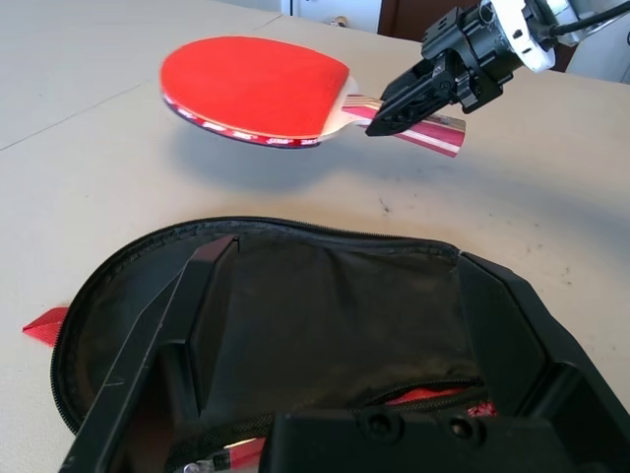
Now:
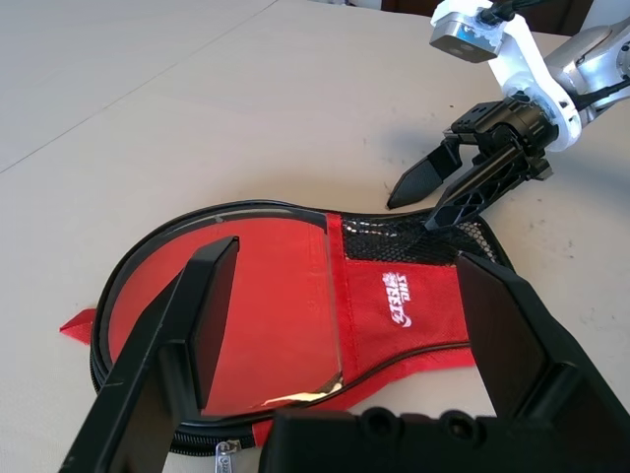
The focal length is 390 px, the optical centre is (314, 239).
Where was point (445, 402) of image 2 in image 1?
hidden
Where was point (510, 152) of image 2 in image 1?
moved
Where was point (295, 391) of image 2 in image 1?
hidden
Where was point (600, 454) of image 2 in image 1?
on the gripper
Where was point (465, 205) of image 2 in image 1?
moved
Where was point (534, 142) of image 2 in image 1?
moved
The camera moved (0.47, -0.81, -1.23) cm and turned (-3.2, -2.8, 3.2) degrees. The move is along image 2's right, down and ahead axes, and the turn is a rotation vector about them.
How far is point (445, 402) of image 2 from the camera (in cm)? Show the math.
In image 1: hidden, so can't triangulate
Depth ≈ 23.0 cm
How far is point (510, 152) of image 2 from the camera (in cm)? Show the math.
In image 1: it moved, so can't triangulate
Depth ≈ 26.3 cm
